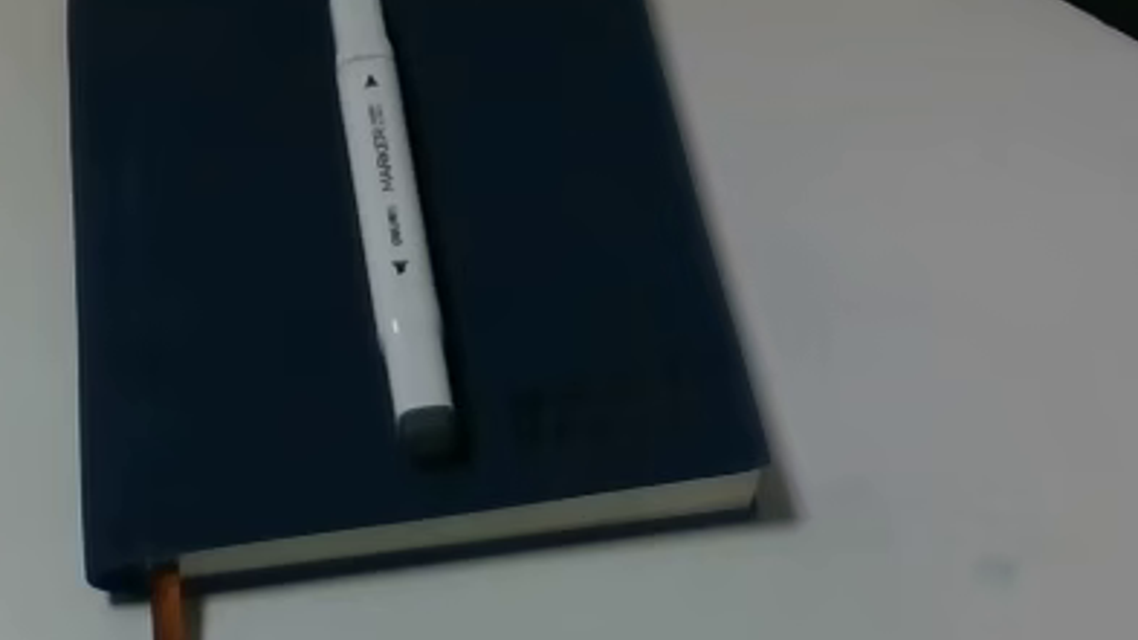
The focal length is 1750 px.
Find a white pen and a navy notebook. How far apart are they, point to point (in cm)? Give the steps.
White pen: at (398, 270), depth: about 41.0 cm
Navy notebook: at (244, 459), depth: about 40.2 cm
Offset in the image plane: about 5.7 cm
Depth offset = 41.0 - 40.2 = 0.8 cm
Distance = sqrt(offset in the image plane^2 + depth offset^2) = sqrt(5.7^2 + 0.8^2) = 5.8 cm
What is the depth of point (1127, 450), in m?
0.411
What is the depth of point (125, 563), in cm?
39.3
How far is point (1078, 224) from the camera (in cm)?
44.9
